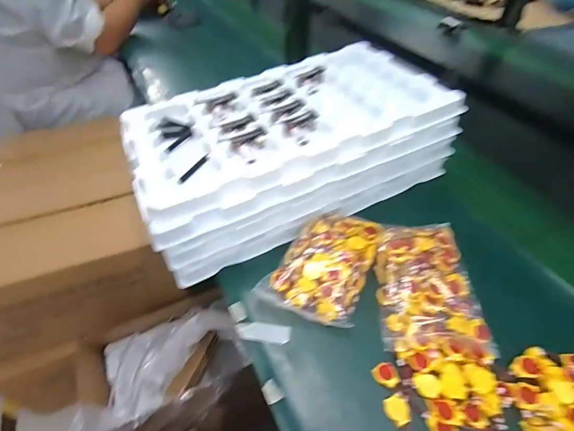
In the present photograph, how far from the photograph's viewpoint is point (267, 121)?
0.46 metres

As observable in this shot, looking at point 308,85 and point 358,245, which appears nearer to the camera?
point 358,245

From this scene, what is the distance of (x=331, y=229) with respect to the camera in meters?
0.44

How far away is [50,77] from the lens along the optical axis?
1.07 metres

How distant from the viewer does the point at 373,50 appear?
1.898 ft

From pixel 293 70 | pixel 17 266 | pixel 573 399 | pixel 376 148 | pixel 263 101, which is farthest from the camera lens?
pixel 17 266

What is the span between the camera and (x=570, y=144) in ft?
2.61

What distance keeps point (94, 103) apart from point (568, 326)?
1338 mm

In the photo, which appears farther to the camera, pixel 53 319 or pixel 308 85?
pixel 53 319

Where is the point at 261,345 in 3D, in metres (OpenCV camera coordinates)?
(-0.029, 0.144, 0.376)

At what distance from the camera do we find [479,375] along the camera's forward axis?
33.8 cm

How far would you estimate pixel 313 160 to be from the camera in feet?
1.34

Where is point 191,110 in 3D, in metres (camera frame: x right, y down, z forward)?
(-0.140, -0.155, 0.495)

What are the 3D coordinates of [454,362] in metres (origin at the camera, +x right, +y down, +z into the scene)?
(0.165, 0.146, 0.344)

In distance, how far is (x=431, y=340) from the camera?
35.6cm

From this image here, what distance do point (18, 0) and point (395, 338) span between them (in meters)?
1.14

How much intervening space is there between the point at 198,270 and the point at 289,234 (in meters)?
0.13

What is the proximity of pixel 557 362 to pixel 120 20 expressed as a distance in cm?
122.9

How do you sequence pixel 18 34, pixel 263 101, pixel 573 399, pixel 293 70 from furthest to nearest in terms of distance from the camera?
pixel 18 34 > pixel 293 70 > pixel 263 101 > pixel 573 399

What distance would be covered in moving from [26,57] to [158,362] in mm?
998

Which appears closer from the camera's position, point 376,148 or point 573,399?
point 573,399

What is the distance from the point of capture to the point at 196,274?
1.412 feet

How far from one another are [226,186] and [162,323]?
62.3cm
